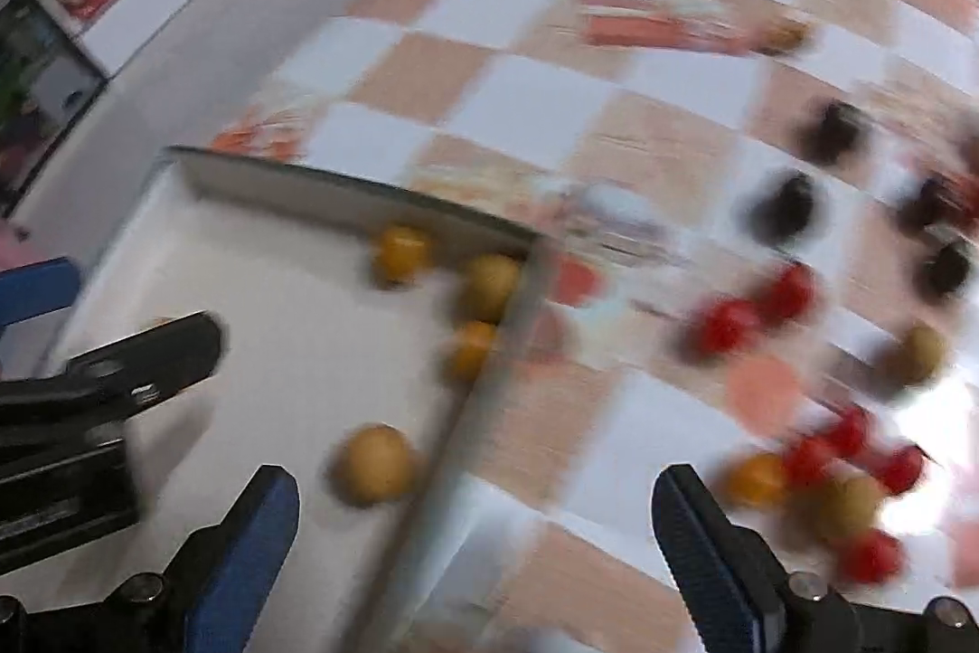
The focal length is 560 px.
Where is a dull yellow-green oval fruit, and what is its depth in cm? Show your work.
Location: (489, 277)
Endpoints: (473, 318), (501, 254)
Size in the image = √((501 − 473)² + (318 − 254)²) = 70 px
Physical size ≈ 2.5 cm
Distance = focal length × physical size ÷ size in the image = 560 × 2.5 ÷ 70 = 20.0 cm
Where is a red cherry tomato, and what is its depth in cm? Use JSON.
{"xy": [811, 456], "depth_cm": 15.8}
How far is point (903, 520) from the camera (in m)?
0.154
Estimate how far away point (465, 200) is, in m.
0.242
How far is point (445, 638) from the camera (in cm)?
17.4
